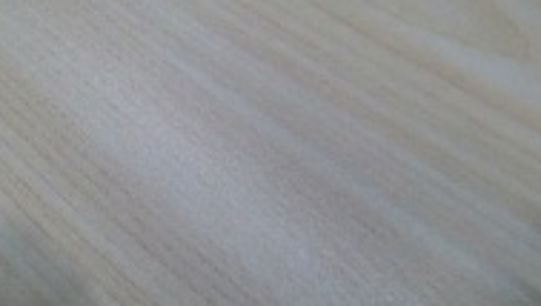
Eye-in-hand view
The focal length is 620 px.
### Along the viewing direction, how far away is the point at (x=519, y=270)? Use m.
0.106 m.

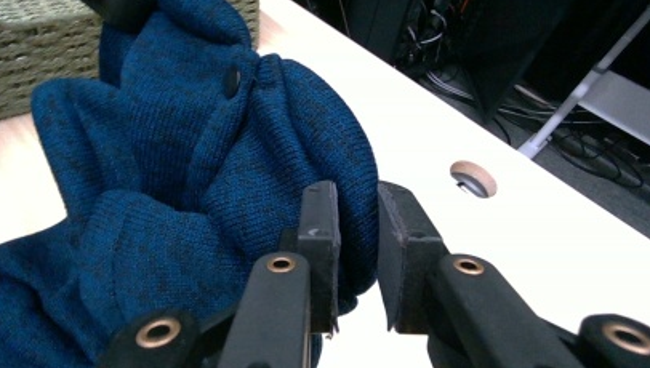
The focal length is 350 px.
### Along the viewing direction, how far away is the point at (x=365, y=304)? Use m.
0.240 m.

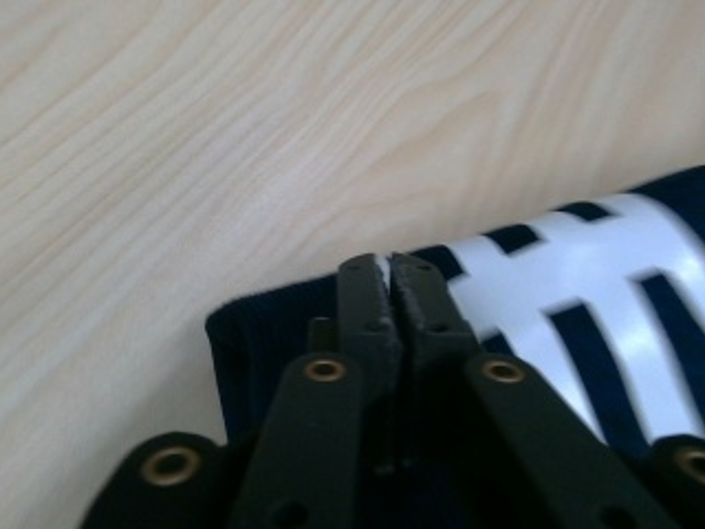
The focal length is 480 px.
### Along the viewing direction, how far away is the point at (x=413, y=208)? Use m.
0.163 m.

